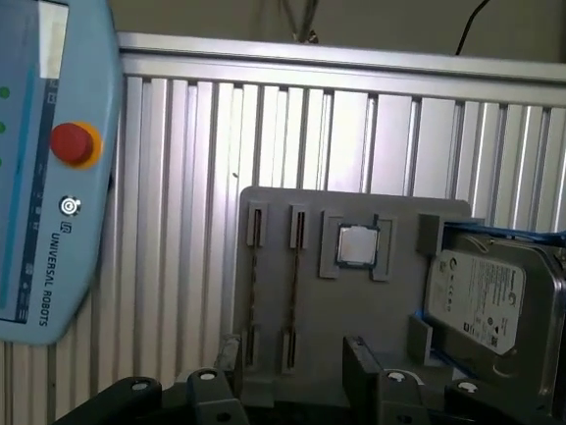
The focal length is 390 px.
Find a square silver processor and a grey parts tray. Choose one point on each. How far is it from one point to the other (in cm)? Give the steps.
Square silver processor: pixel (358, 240), depth ≈ 33.4 cm
Grey parts tray: pixel (313, 287), depth ≈ 34.7 cm
Offset across the image ≈ 5.6 cm
Depth offset = 34.7 − 33.4 = 1.3 cm
Straight-line distance = √(offset across the image² + depth offset²) = √(5.6² + 1.3²) = 5.7 cm
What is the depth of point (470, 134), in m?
0.34
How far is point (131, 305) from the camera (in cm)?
35.5
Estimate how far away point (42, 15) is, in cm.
29.7
